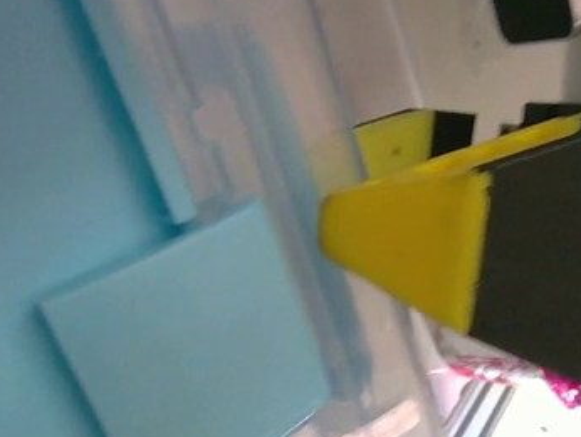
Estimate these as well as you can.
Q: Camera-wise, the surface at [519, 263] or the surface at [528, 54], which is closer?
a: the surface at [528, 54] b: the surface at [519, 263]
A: b
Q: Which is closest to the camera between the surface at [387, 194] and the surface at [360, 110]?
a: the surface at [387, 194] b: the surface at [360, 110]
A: a
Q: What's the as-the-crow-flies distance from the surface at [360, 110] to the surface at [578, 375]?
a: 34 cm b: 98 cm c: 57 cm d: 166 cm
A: a
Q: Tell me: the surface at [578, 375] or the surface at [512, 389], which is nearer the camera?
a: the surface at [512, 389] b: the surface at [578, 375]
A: b
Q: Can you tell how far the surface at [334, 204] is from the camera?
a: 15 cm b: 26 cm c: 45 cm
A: a
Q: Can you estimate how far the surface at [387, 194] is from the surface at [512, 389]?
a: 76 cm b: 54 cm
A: b
